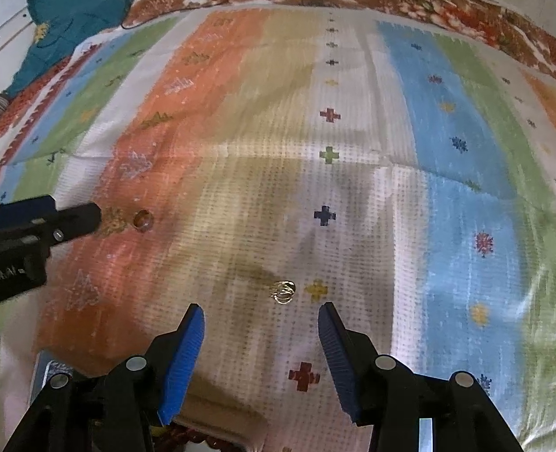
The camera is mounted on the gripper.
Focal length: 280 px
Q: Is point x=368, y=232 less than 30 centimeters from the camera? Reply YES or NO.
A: YES
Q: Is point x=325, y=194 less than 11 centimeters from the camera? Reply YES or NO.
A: NO
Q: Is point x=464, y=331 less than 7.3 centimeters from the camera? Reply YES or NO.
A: NO
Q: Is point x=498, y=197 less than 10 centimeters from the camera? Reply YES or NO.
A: NO
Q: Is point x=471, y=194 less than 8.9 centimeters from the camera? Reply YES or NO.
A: NO
